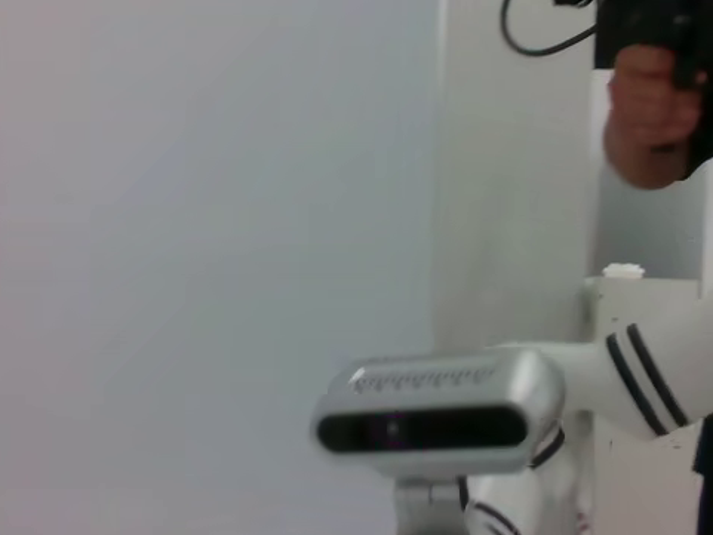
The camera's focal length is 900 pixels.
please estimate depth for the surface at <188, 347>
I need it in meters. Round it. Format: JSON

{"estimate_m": 0.74}

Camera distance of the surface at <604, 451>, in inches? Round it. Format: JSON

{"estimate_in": 67}

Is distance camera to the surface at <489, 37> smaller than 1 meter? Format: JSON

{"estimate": false}

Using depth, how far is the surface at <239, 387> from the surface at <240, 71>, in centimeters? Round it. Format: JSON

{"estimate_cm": 26}

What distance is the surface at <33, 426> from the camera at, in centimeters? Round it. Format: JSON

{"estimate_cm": 75}

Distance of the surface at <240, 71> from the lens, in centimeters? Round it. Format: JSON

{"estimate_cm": 75}

